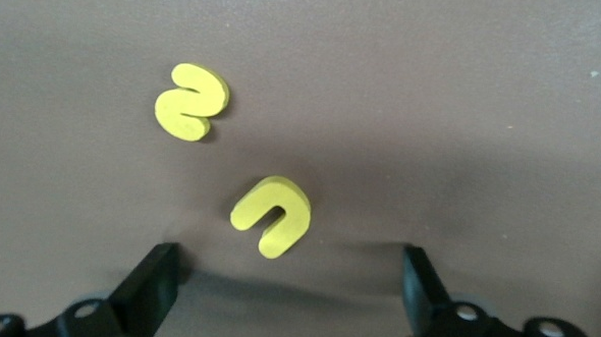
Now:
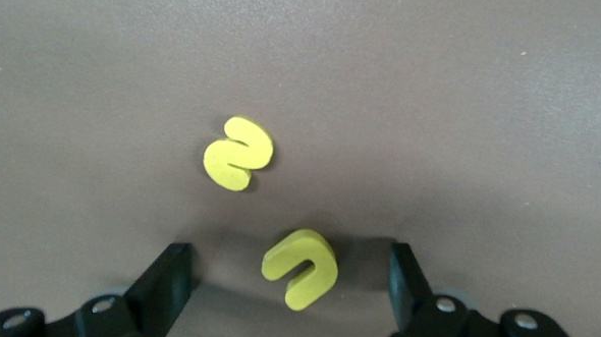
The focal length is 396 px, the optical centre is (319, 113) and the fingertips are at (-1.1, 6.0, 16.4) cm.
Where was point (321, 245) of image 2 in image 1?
[290, 189]
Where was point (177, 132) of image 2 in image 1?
[128, 88]
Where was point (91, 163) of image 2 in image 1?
[47, 130]
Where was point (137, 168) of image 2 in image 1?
[92, 129]
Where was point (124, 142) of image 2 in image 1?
[77, 103]
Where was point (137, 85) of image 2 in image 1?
[80, 42]
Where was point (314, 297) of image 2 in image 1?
[289, 244]
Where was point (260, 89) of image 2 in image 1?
[208, 32]
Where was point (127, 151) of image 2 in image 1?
[81, 112]
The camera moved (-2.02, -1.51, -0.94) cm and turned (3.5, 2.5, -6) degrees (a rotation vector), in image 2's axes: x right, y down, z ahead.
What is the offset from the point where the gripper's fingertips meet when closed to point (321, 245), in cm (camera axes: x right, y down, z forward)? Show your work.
In image 1: (290, 189)
Lens distortion: small
With the camera's turn undone = (290, 189) rotated by (-3.5, -2.5, 6) degrees = (263, 210)
Shift in x = 263 - 321 = -58 px
Pixels from centre = 263 - 319 = -56 px
Depth = (focal length · move right - pixels from centre · move ahead) / shift = (396 · (-2.02) - (-56) · (-0.94)) / (-58) = (-799.92 - 52.64) / (-58) = -852.56 / (-58) = 14.7 cm
Right of the camera = (x - centre x) · depth / focal length = (321 - 319) · 14.7 / 396 = 0.1 cm
Down from the camera = (y - centre y) · depth / focal length = (245 - 113) · 14.7 / 396 = 4.9 cm
From the fingertips = (right, down, depth) - fingertips = (0.1, 4.9, 14.7) - (-1.1, 6.0, 16.4) = (1.2, -1.1, -1.7) cm
Between the fingers? maybe
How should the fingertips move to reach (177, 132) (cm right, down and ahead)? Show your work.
In image 1: (128, 88)
Lens distortion: small
With the camera's turn undone = (128, 88) rotated by (-3.5, -2.5, 6) degrees = (109, 91)
Shift in x = 109 - 177 = -68 px
Pixels from centre = 109 - 319 = -210 px
Depth = (focal length · move right - pixels from centre · move ahead) / shift = (396 · (-2.02) - (-210) · (-0.94)) / (-68) = (-799.92 - 197.4) / (-68) = -997.32 / (-68) = 14.7 cm
Right of the camera = (x - centre x) · depth / focal length = (177 - 319) · 14.7 / 396 = -5.3 cm
Down from the camera = (y - centre y) · depth / focal length = (132 - 113) · 14.7 / 396 = 0.7 cm
From the fingertips = (right, down, depth) - fingertips = (-5.3, 0.7, 14.7) - (-1.1, 6.0, 16.4) = (-4.2, -5.3, -1.7) cm
Between the fingers? no
